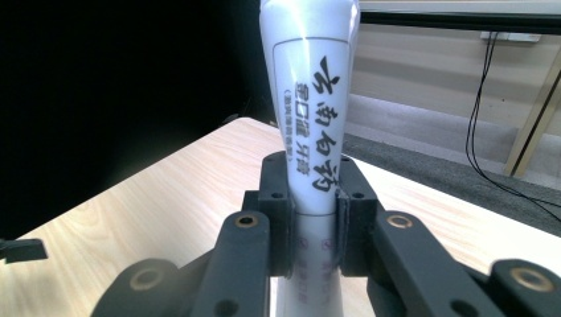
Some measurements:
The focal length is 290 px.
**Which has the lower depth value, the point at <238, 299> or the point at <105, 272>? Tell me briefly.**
The point at <238, 299> is nearer the lens.

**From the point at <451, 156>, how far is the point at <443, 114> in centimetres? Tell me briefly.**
Somewhere around 22.8 cm.

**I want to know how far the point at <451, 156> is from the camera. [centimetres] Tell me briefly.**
About 140.8 cm from the camera.

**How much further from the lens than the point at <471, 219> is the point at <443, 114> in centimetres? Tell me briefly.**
Around 98.1 cm deeper.

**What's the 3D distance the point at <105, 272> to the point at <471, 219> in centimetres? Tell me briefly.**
Around 45.5 cm, point to point.

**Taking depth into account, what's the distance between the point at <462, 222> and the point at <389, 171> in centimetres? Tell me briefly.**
That's roughly 113.0 cm.

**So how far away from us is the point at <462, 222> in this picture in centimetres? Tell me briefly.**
34.7 cm, roughly.

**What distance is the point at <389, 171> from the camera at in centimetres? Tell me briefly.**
It's roughly 143.0 cm from the lens.

